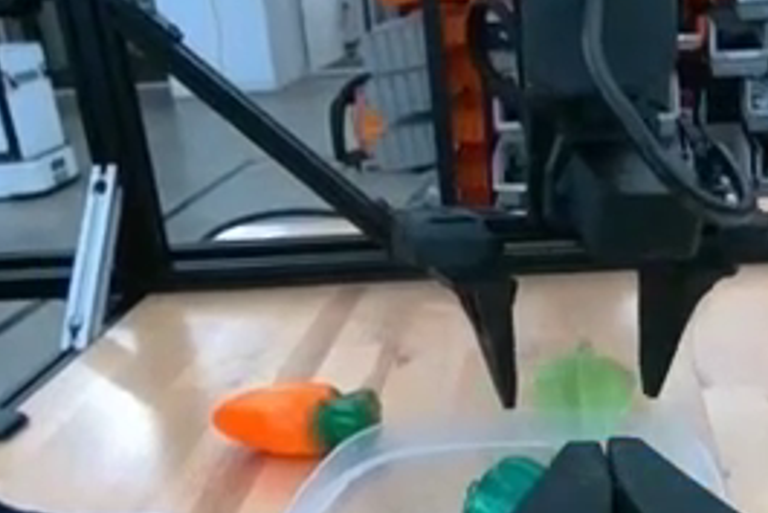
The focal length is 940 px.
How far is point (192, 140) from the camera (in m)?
3.52
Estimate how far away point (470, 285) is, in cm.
43.9
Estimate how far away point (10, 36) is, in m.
4.08
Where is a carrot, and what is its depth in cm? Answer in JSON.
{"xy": [288, 418], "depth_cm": 50.2}
